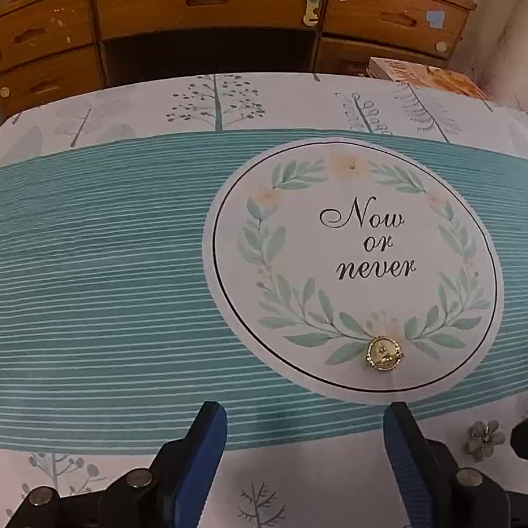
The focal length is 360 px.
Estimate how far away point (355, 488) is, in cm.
15.3
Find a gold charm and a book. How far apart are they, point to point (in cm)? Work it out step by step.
Gold charm: at (384, 354), depth ≈ 18.4 cm
Book: at (400, 72), depth ≈ 53.2 cm
Offset across the image ≈ 48.1 cm
Depth offset = 53.2 - 18.4 = 34.8 cm
Distance = sqrt(offset across the image^2 + depth offset^2) = sqrt(48.1^2 + 34.8^2) = 59.4 cm
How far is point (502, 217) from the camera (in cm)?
25.2
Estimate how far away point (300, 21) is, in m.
0.563
